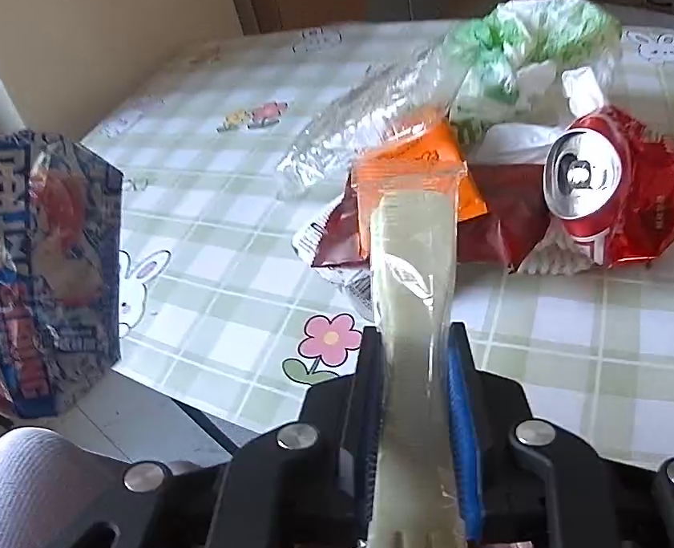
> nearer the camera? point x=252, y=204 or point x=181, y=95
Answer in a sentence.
Between point x=252, y=204 and point x=181, y=95, the one that comes first in depth is point x=252, y=204.
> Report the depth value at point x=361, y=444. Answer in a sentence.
Relative to the camera, point x=361, y=444 sits at a depth of 8.3 cm.
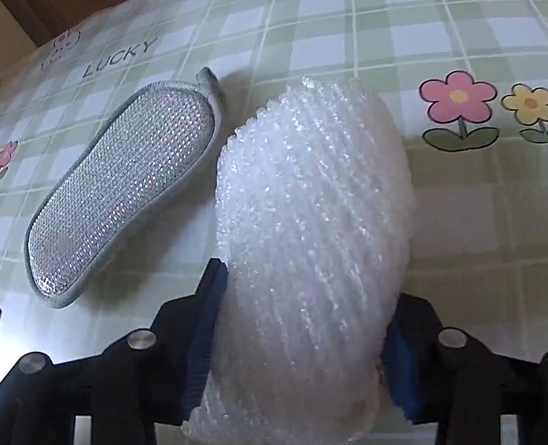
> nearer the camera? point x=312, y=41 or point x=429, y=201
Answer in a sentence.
Between point x=312, y=41 and point x=429, y=201, the one that comes first in depth is point x=429, y=201.
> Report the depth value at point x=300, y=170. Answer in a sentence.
Relative to the camera, point x=300, y=170 sits at a depth of 12.2 cm.
